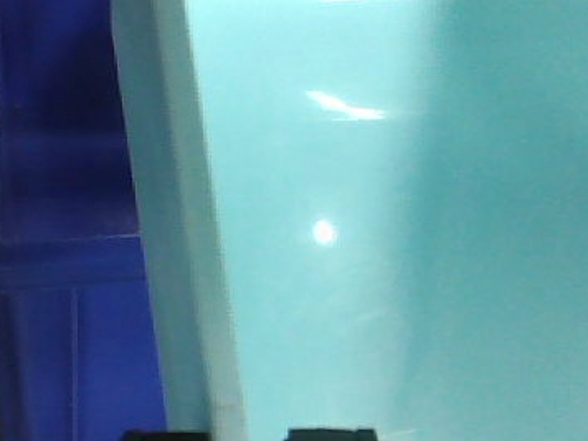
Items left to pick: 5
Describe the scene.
A glossy pale teal surface fills most of the view, with bright light reflections on it. A dark blue structure with raised lines is on the left, and two dark tips show at the bottom edge.
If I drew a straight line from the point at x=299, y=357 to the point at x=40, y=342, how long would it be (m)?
0.198 metres.
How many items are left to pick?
5 items
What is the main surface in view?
It is a smooth, shiny, pale teal surface.
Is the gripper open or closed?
The gripper looks open, with a gap between its two dark tips.
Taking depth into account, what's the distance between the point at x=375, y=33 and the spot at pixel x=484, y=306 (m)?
0.086 metres.
